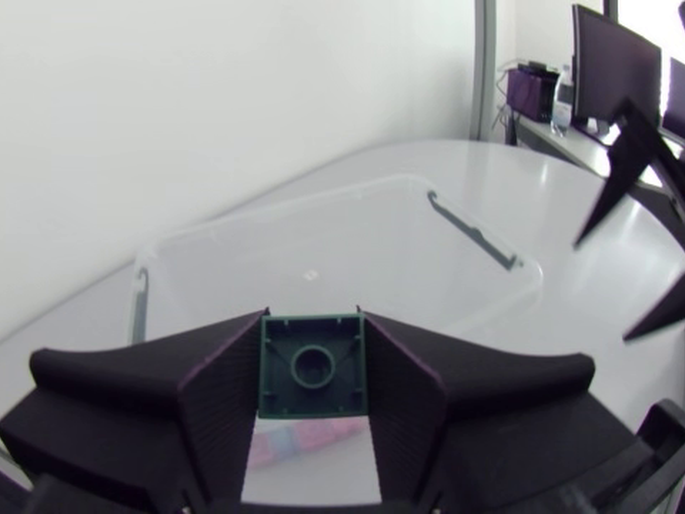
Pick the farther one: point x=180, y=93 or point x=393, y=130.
In this photo, of point x=180, y=93 and point x=393, y=130, the more distant one is point x=393, y=130.

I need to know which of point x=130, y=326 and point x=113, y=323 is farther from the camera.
When point x=130, y=326 and point x=113, y=323 are compared by camera distance, the farther is point x=113, y=323.

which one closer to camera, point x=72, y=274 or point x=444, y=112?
Of point x=72, y=274 and point x=444, y=112, nearest the camera position is point x=72, y=274.

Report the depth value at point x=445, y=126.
Point x=445, y=126 is at a depth of 121.6 centimetres.

